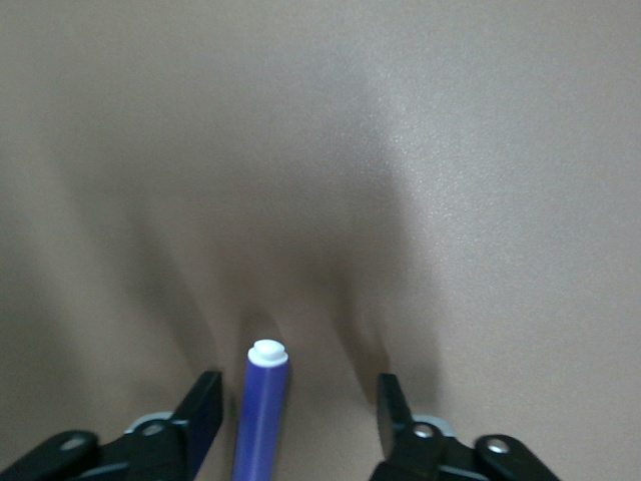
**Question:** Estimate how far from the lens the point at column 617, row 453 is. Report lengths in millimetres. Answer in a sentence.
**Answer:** The distance between the lens and the point at column 617, row 453 is 149 mm.

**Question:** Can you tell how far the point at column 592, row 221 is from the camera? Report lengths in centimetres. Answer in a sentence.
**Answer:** The point at column 592, row 221 lies at roughly 13.8 cm from the camera.

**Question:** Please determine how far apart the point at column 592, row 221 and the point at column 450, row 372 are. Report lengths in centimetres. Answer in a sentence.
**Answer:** From the point at column 592, row 221 to the point at column 450, row 372 it is 7.6 cm.

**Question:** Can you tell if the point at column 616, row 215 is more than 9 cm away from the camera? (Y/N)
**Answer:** Y.

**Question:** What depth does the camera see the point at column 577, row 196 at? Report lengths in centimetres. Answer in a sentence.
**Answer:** In this image, the depth of the point at column 577, row 196 is roughly 13.7 cm.

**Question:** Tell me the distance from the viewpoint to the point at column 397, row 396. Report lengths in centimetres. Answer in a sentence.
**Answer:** The distance between the lens and the point at column 397, row 396 is 13.6 cm.

